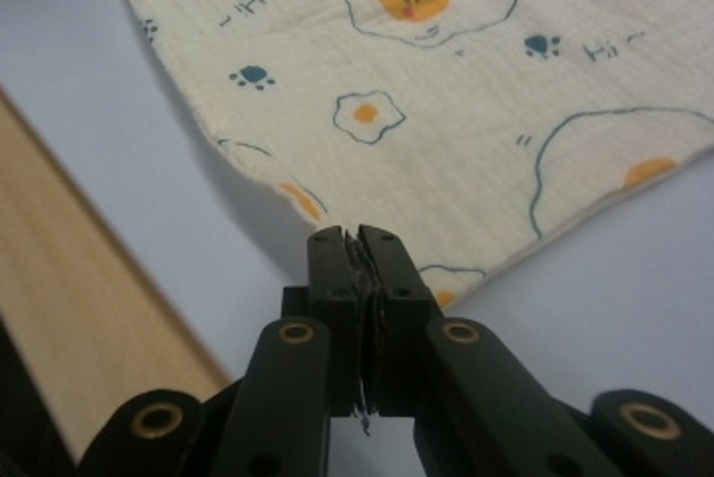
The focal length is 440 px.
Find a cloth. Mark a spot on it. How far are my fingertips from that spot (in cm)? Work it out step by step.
Where the fingertips would meet: at (346, 262), depth ≈ 11.2 cm
Cloth: at (447, 118), depth ≈ 17.8 cm
Forward = object depth − fingertip depth = 17.8 − 11.2 = 6.6 cm
Right of the fingertips ≈ 4.7 cm
Down from the fingertips ≈ -5.5 cm
Total distance = √(forward² + right² + down²) = √(6.6² + 4.7² + (-5.5)²) = 9.8 cm
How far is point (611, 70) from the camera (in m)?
0.186
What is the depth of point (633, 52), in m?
0.191
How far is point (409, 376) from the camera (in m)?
0.077
